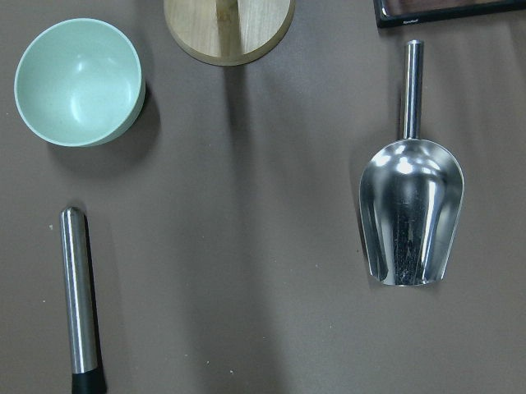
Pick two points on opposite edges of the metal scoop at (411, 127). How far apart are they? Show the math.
Real size ~ 23.2 cm
Opposite edges: (411, 41), (411, 284)
Apparent size = 284 - 41 = 243 px
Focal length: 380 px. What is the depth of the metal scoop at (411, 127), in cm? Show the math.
Distance = focal length * real size / apparent size = 380 * 23.2 / 243 = 36.3 cm
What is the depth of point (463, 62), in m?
0.404
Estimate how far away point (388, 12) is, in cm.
40.5
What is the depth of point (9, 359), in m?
0.415
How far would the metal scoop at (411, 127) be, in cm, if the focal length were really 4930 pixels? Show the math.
Distance = focal length * real size / apparent size = 4930 * 23.2 / 243 = 470.7 cm
